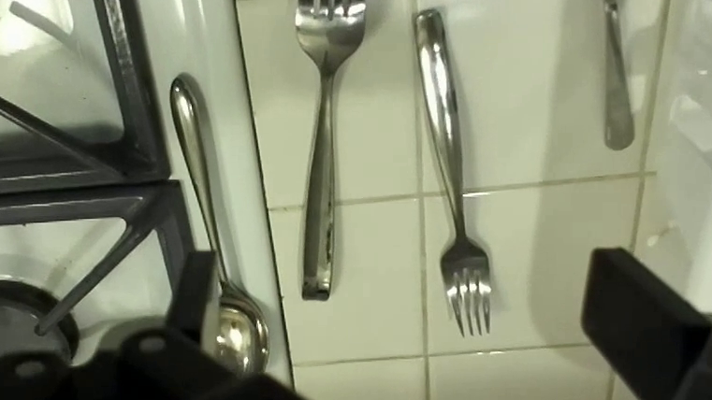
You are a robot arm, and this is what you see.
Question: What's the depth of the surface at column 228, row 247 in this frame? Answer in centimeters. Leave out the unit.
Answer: 37.7

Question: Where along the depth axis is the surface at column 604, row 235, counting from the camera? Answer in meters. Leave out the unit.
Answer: 0.382

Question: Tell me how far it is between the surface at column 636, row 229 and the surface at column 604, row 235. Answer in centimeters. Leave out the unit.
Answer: 1.6

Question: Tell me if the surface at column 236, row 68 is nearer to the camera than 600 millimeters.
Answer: yep

